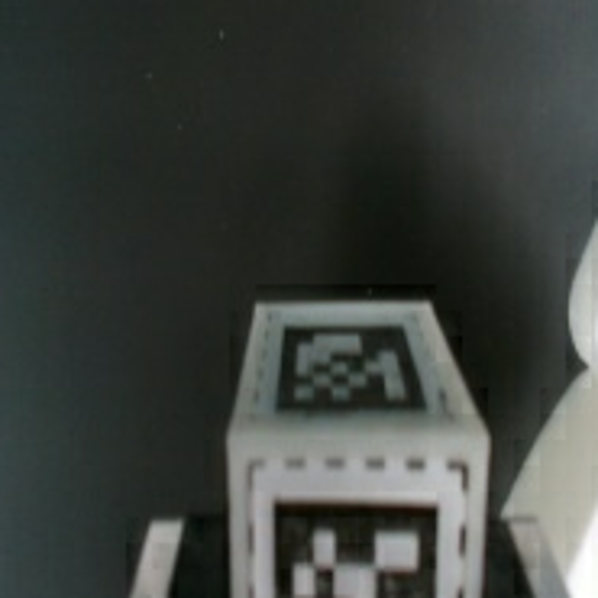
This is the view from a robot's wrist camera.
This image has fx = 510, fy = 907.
Q1. Work out how far the spot at pixel [69, 418] is from the camera's viewpoint.
A1. 219 millimeters

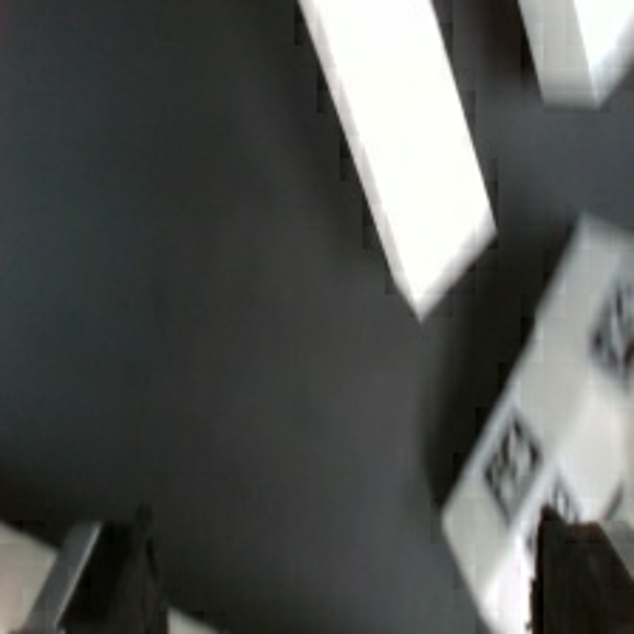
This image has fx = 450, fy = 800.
Q2. Work out how far the spot at pixel [140, 244] is from the camera's viewpoint.
A2. 164 millimeters

